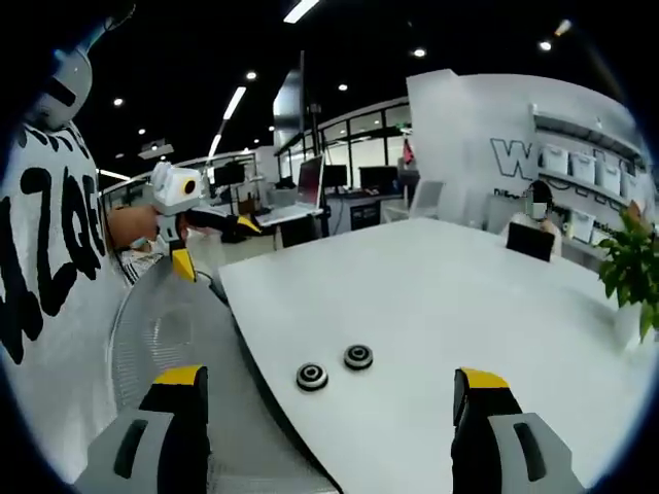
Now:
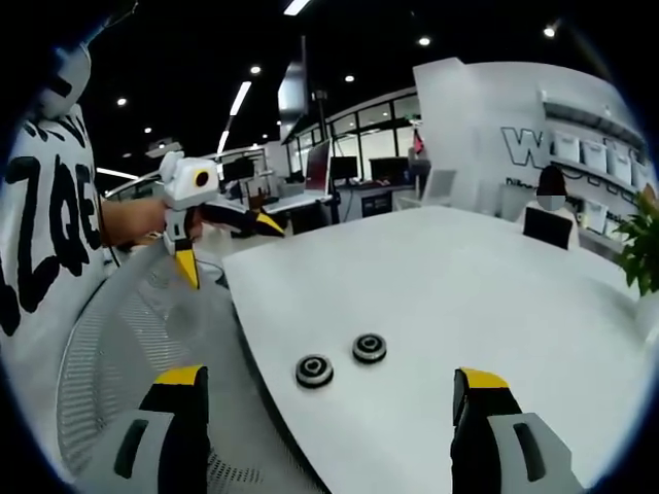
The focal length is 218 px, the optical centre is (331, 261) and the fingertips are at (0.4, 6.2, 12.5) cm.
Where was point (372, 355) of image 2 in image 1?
[360, 363]
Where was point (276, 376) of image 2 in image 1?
[278, 380]
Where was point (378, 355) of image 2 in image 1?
[366, 363]
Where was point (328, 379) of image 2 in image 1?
[324, 384]
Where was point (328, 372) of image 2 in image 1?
[324, 377]
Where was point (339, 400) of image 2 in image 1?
[335, 403]
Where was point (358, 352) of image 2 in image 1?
[349, 360]
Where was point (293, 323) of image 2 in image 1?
[291, 334]
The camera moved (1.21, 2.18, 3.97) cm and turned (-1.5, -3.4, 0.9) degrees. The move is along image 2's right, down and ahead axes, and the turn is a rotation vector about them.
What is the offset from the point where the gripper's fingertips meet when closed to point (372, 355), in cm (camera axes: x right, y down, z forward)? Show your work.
Match in image 1: (360, 363)
Lens distortion: small
Without the rotation = (360, 363) rotated by (1.5, 3.4, -0.9) degrees = (374, 357)
Shift in x = 374 − 372 = 2 px, too small to triangulate
Depth ≈ 23.5 cm
Right of the camera ≈ 4.8 cm
Down from the camera ≈ 11.0 cm
Offset = (right, down, depth) − fingertips = (4.8, 11.0, 23.5) − (0.4, 6.2, 12.5) = (4.4, 4.8, 11.0) cm
Would the fingertips close on that exact spot? no
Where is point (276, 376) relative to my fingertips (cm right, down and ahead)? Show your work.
Match in image 1: (278, 380)
Lens distortion: significant, but it mostly cancels in the depth
Without the rotation = (278, 380) rotated by (1.5, 3.4, -0.9) degrees = (294, 372)
Shift in x = 294 − 276 = 18 px
Pixels from centre = 294 − 331 = -37 px
Depth = (focal length × move right − pixels from centre × move ahead) ÷ shift = (218 × 1.21 − (-37) × 3.97) ÷ 18 = (263.78 − (-146.89)) ÷ 18 = 410.67 ÷ 18 = 22.8 cm
Right of the camera ≈ -6.5 cm
Down from the camera ≈ 13.6 cm
Offset = (right, down, depth) − fingertips = (-6.5, 13.6, 22.8) − (0.4, 6.2, 12.5) = (-6.9, 7.4, 10.3) cm
Would the fingertips close on that exact spot? no
